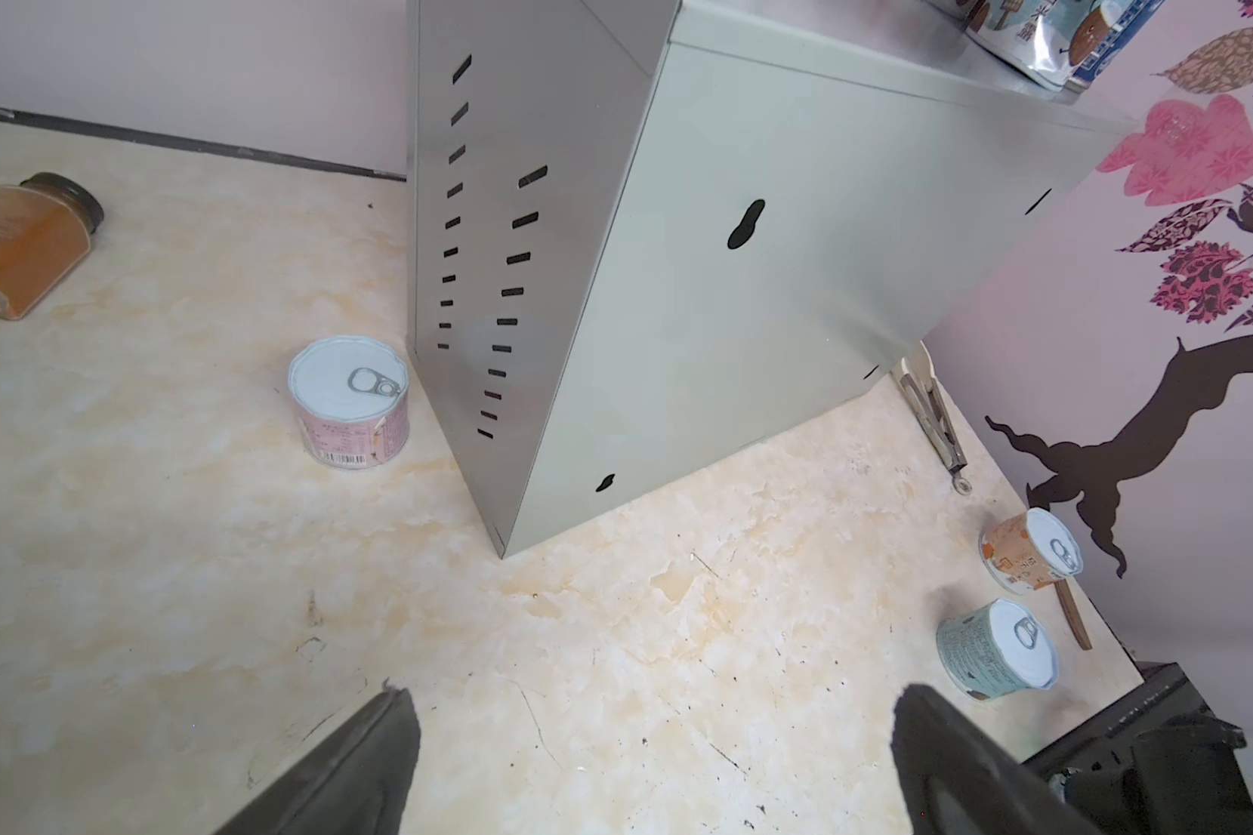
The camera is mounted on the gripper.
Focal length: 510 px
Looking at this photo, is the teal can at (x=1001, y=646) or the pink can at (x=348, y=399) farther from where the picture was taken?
the teal can
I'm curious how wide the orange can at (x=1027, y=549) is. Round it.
10 cm
